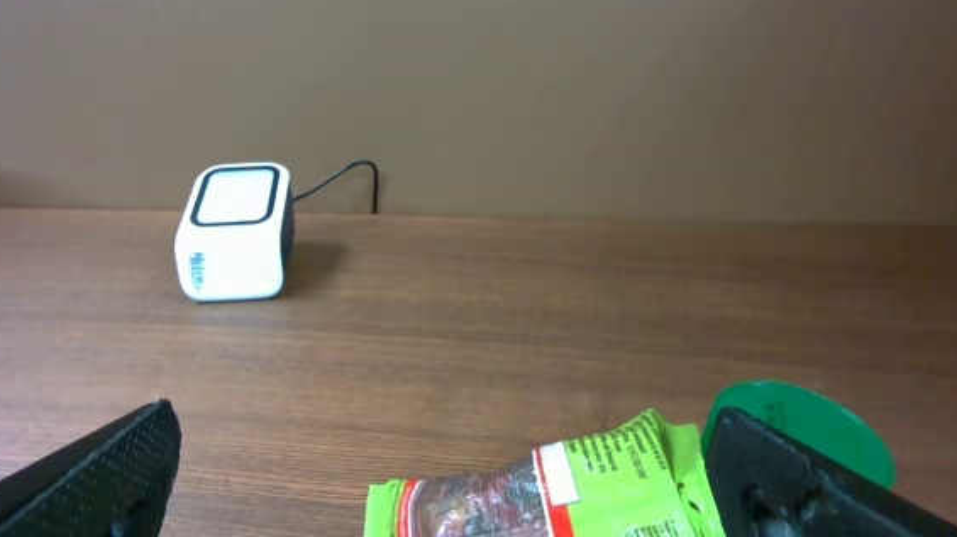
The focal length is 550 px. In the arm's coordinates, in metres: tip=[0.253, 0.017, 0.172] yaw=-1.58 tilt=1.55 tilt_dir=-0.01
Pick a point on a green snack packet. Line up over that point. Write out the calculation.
Green snack packet: at (615, 483)
Spot straight below the gripper: below the picture
Error right in the picture ≈ 0.070 m
Error up in the picture ≈ 0.092 m
Picture right, in the arm's axes = (cos(yaw), sin(yaw)) = (cos(-1.58), sin(-1.58)) = (-0.009, -1.000)
Picture up, in the arm's axes = (-sin(yaw), cos(yaw)) = (1.000, -0.009)
Move = error right × picture right + error up × picture up = 0.070 × (-0.009, -1.000) + 0.092 × (1.000, -0.009) = (0.091, -0.071) m
New position = tip + move = (0.253, 0.017) + (0.091, -0.071) = (0.344, -0.054) m
Length of the move = √(0.091² + (-0.071)²) = 0.115 m
Lined up before moving (within 0.02 m)? 0.115 ≥ 0.02, so no
